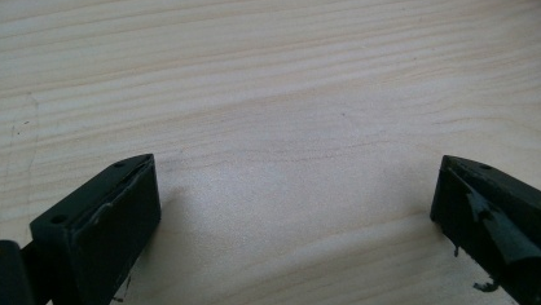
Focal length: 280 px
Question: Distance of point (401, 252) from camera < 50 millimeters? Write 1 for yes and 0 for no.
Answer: 0

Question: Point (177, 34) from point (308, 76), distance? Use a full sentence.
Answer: The estimated distance from point (308, 76) to point (177, 34) is 67 millimeters.

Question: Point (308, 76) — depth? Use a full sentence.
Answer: From the viewpoint of this photo, point (308, 76) is 124 millimeters away.

